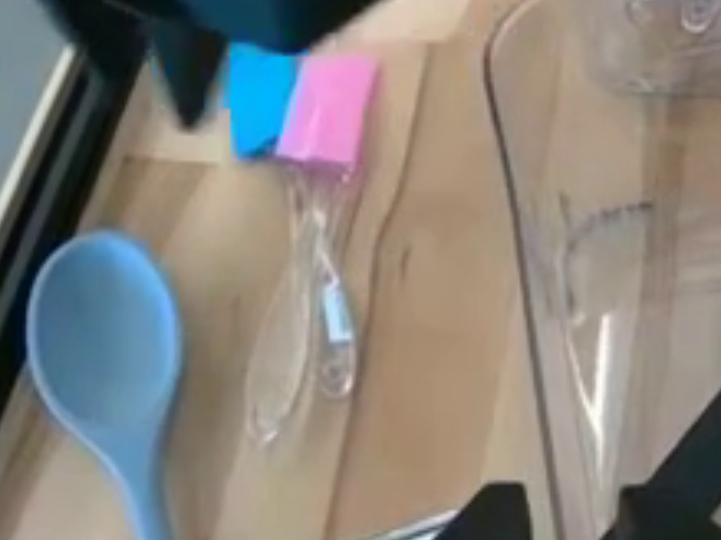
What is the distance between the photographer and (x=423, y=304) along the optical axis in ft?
1.285

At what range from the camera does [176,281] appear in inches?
16.64

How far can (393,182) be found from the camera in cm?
42.2

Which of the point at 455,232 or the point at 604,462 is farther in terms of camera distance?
the point at 455,232

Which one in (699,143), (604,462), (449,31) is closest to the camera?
(604,462)

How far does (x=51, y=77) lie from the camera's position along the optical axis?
0.479 meters

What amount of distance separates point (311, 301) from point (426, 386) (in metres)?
0.058

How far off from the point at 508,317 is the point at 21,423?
0.184 metres

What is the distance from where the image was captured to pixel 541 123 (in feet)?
1.380

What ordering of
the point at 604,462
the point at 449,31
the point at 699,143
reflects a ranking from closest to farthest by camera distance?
the point at 604,462 < the point at 699,143 < the point at 449,31

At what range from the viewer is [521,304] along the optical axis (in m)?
0.382

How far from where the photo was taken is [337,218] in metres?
0.420

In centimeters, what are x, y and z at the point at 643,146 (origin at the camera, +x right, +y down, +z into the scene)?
(10.9, -4.7, 40.4)

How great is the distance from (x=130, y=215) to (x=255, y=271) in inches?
2.49

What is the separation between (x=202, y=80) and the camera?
0.349m

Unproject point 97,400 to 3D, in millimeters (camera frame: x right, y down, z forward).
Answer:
(-92, 46, 385)

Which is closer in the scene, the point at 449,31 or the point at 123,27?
the point at 123,27

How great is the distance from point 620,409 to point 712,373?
0.034 metres

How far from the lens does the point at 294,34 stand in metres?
0.272

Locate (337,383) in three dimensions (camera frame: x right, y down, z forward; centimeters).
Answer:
(-0.8, 4.1, 38.4)

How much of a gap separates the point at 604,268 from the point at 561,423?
62 millimetres

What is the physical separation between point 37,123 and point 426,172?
0.541ft
